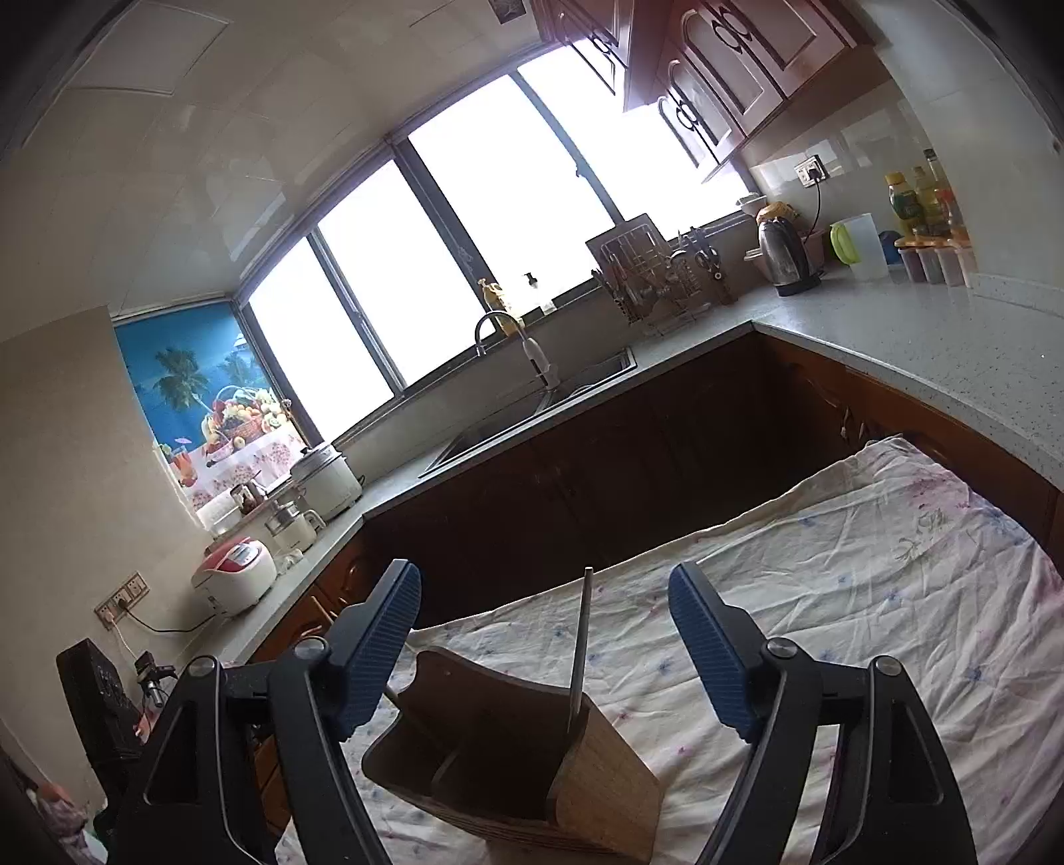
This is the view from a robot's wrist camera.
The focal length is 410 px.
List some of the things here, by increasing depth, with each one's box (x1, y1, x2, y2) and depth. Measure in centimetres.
1. wooden utensil holder: [362, 647, 662, 862], 18.2 cm
2. wall power socket: [795, 154, 828, 188], 88.9 cm
3. silver electric kettle: [758, 217, 820, 297], 89.4 cm
4. white rice cooker: [191, 537, 277, 616], 99.5 cm
5. metal dish rack: [587, 214, 732, 333], 129.2 cm
6. chrome faucet: [475, 310, 560, 390], 151.0 cm
7. metal kitchen sink: [421, 347, 635, 476], 157.5 cm
8. yellow sauce bottle: [478, 278, 523, 337], 157.5 cm
9. white rice cooker: [291, 442, 362, 521], 161.7 cm

